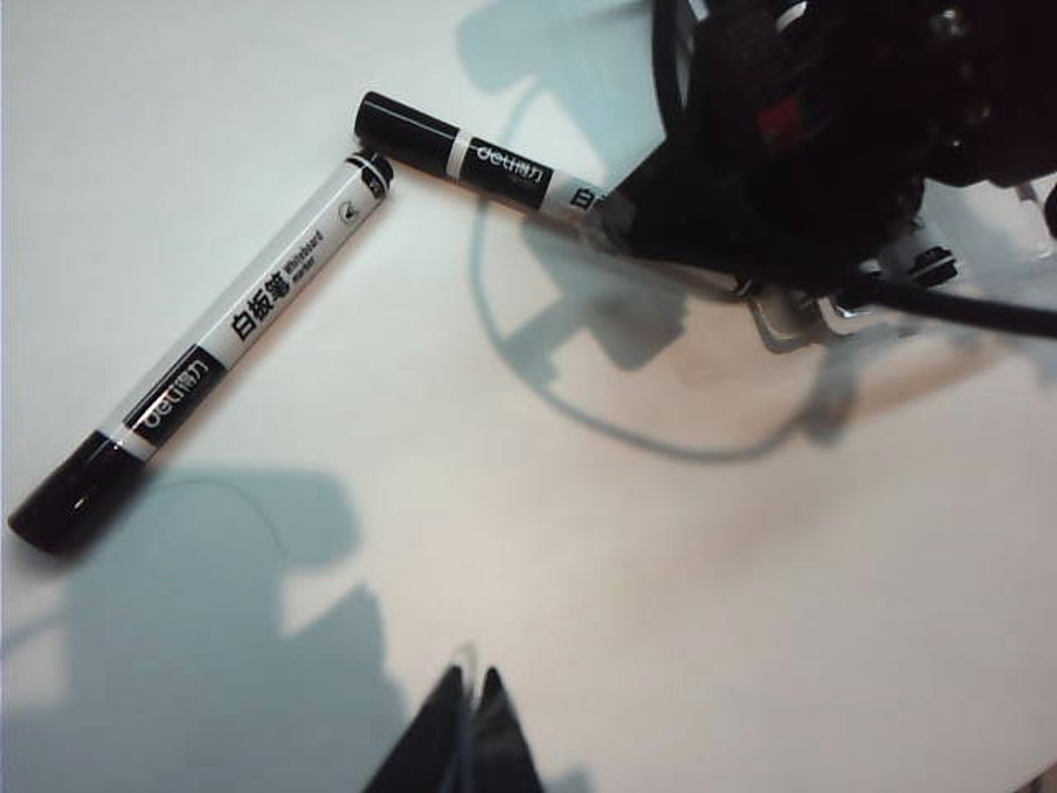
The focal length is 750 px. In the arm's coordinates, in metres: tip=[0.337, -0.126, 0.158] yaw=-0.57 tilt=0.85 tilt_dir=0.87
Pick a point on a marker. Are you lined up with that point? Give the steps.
Marker: pixel (71, 504)
Going straight down, the gripper lands at: (441, 674)
Offset right in the image ≈ -0.096 m
Offset up in the image ≈ 0.039 m
Image right, in the arm's axes = (cos(yaw), sin(yaw)) = (cos(-0.57), sin(-0.57)) = (0.842, -0.540)
Image up, in the arm's axes = (-sin(yaw), cos(yaw)) = (0.540, 0.842)
Move = offset right × image right + offset up × image up = -0.096 × (0.842, -0.540) + 0.039 × (0.540, 0.842) = (-0.060, 0.085) m
Goal = tip + move = (0.337, -0.126) + (-0.060, 0.085) = (0.277, -0.041) m
Length of the move = √((-0.060)² + 0.085²) = 0.104 m
Lined up (within 0.02 m)? 0.104 ≥ 0.02, so no
